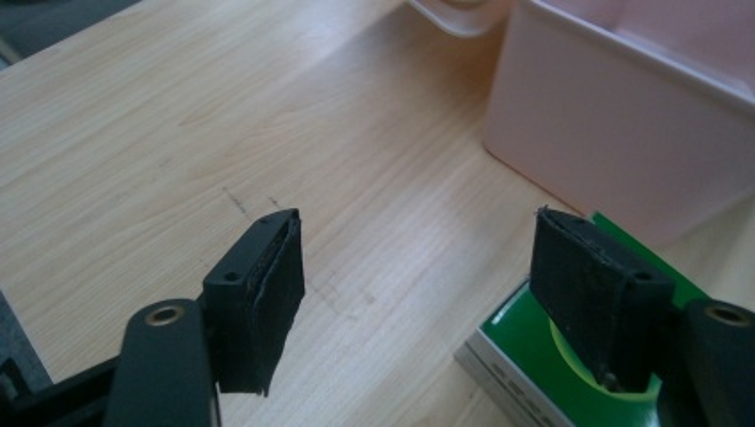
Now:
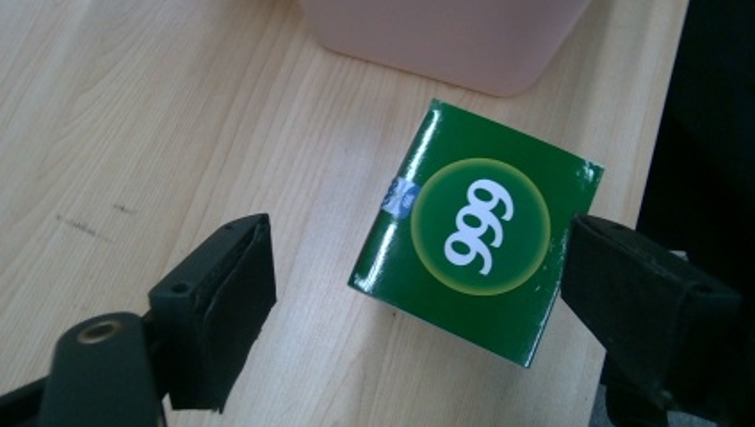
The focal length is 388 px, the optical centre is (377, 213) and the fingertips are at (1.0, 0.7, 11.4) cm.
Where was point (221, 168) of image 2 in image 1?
[366, 205]
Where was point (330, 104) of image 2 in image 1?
[475, 192]
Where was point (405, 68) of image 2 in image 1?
[548, 189]
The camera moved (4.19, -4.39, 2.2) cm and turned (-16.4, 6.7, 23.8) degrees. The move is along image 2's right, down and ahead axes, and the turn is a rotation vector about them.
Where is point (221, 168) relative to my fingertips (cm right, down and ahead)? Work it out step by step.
Match in image 1: (366, 205)
Lens distortion: small
With the camera's turn undone = (366, 205) rotated by (16.4, -6.7, -23.8) degrees = (293, 108)
Disparity in x = 293 - 221 = 72 px
Pixels from centre = 293 - 377 = -84 px
Depth = (focal length * move right - pixels from centre * move ahead) / disparity = (388 * 4.19 - (-84) * 2.2) / 72 = (1625.72 - (-184.8)) / 72 = 1810.52 / 72 = 25.1 cm
Right of the camera = (x - centre x) * depth / focal length = (221 - 377) * 25.1 / 388 = -10.1 cm
Down from the camera = (y - centre y) * depth / focal length = (168 - 213) * 25.1 / 388 = -2.9 cm
From the fingertips = (right, down, depth) - fingertips = (-10.1, -2.9, 25.1) - (1.0, 0.7, 11.4) = (-11.1, -3.6, 13.7) cm
Would the fingertips close on that exact spot? no
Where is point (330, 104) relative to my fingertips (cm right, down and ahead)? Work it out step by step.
Match in image 1: (475, 192)
Lens distortion: small
With the camera's turn undone = (475, 192) rotated by (16.4, -6.7, -23.8) degrees = (393, 49)
Disparity in x = 393 - 330 = 63 px
Pixels from centre = 393 - 377 = 16 px
Depth = (focal length * move right - pixels from centre * move ahead) / disparity = (388 * 4.19 - 16 * 2.2) / 63 = (1625.72 - 35.2) / 63 = 1590.52 / 63 = 25.2 cm
Right of the camera = (x - centre x) * depth / focal length = (330 - 377) * 25.2 / 388 = -3.1 cm
Down from the camera = (y - centre y) * depth / focal length = (104 - 213) * 25.2 / 388 = -7.1 cm
From the fingertips = (right, down, depth) - fingertips = (-3.1, -7.1, 25.2) - (1.0, 0.7, 11.4) = (-4.1, -7.8, 13.8) cm
Would the fingertips close on that exact spot? no
